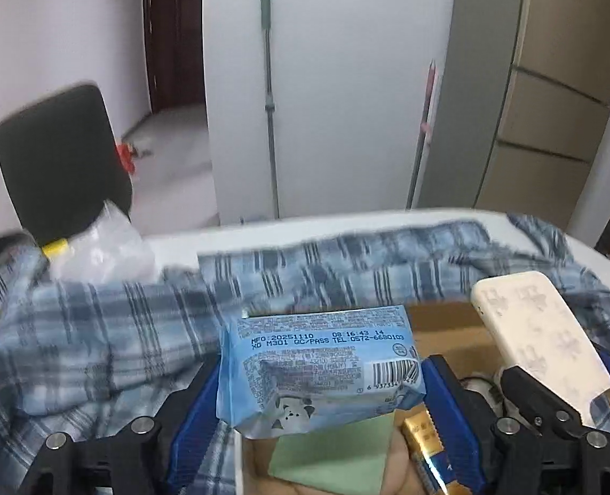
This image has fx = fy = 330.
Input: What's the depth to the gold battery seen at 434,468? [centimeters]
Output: 17 cm from the camera.
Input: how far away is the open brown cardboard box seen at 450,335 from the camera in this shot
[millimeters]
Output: Maybe 277 mm.
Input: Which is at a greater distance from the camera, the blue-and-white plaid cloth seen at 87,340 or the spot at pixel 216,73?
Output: It would be the spot at pixel 216,73.
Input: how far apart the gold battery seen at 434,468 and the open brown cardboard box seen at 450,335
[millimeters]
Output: Just about 138 mm.
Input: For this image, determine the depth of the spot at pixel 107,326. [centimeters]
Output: Somewhere near 22 cm.
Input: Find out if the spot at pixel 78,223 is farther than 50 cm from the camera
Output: yes
